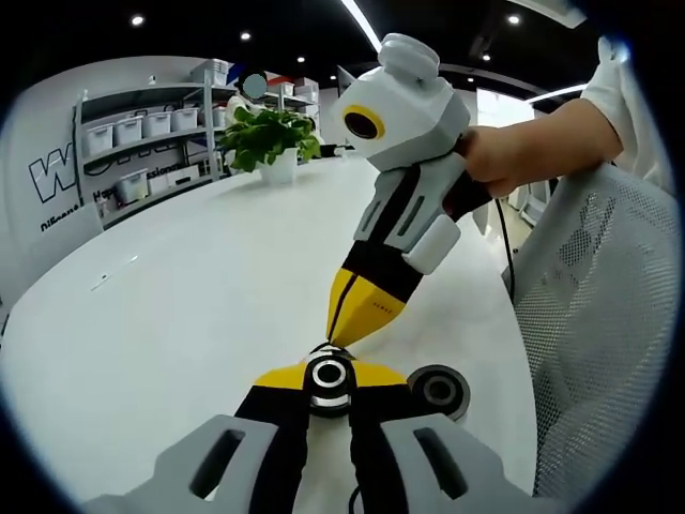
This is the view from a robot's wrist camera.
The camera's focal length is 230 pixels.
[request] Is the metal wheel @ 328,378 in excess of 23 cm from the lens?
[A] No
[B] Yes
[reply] A
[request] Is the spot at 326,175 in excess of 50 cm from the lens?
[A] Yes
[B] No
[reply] A
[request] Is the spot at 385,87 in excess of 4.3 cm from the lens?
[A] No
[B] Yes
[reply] B
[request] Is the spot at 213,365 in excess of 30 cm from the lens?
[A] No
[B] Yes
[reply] A
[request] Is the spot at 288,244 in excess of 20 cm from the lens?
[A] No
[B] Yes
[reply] B
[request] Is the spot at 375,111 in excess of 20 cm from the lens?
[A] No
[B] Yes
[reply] A
